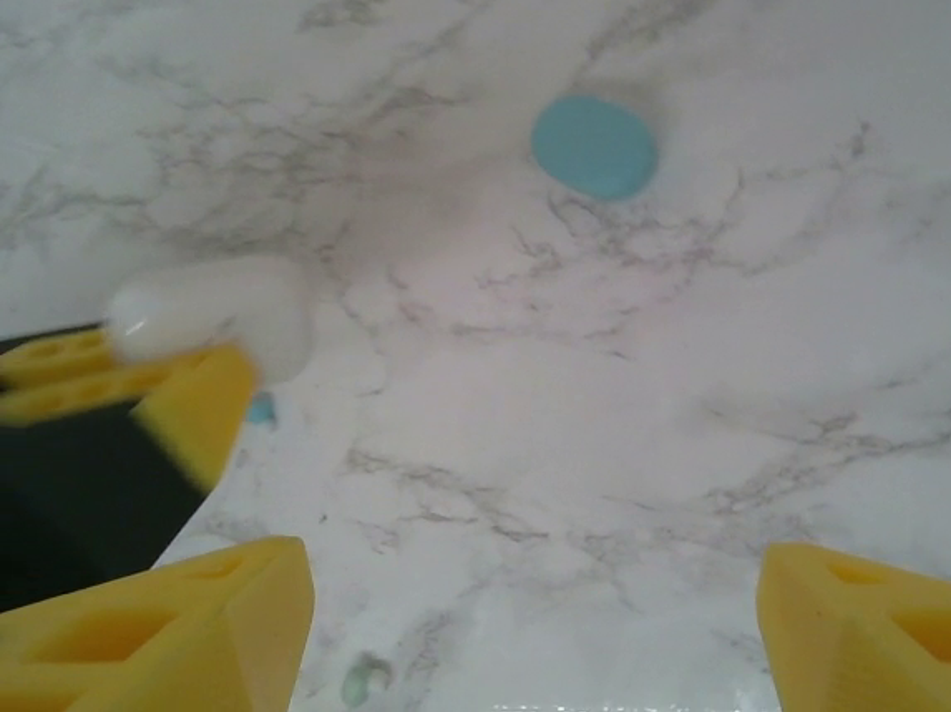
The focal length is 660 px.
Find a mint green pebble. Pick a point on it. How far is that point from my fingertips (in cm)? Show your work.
Where the fingertips would meet: at (533, 569), depth: about 9.3 cm
Mint green pebble: at (591, 145), depth: about 30.0 cm
Ahead = object depth - fingertip depth = 30.0 - 9.3 = 20.7 cm
Right of the fingertips: about 2.7 cm
Down from the fingertips: about -11.6 cm
Straight-line distance = sqrt(ahead^2 + right^2 + down^2) = sqrt(20.7^2 + 2.7^2 + (-11.6)^2) = 23.9 cm
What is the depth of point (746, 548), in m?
0.282
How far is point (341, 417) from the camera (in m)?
0.373
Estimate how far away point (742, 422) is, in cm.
28.7
